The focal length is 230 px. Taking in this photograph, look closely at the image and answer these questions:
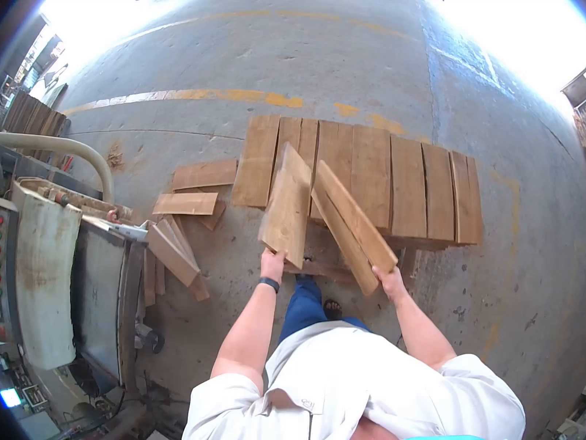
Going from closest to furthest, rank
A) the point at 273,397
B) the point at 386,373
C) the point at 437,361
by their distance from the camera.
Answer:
1. the point at 273,397
2. the point at 386,373
3. the point at 437,361

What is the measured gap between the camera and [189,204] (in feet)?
4.741

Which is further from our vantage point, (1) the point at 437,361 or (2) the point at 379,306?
(2) the point at 379,306

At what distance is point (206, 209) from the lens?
1.445 meters

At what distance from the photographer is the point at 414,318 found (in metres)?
0.470

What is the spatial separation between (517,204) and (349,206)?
2306mm

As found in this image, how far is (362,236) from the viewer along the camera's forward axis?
0.684 m

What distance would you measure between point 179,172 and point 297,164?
1121 mm

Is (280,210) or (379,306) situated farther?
(379,306)

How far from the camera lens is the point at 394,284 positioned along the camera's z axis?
567 mm

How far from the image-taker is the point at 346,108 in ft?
5.409

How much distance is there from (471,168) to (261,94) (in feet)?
5.532

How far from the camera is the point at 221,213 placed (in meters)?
1.501

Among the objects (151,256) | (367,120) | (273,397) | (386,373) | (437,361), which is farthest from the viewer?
(367,120)

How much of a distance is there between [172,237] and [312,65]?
6.134 ft

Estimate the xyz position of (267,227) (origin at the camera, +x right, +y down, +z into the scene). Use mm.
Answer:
(-72, 20, 634)

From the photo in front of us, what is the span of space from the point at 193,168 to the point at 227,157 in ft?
0.928

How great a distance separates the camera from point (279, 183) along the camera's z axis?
0.759 meters

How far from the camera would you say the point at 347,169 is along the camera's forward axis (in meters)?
1.020

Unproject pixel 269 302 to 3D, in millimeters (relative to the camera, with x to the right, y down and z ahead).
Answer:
(-59, 201, 525)

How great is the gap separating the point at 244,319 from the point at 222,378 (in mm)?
175

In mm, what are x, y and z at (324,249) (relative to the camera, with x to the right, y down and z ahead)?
(202, 190, 1420)

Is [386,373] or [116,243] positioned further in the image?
[116,243]
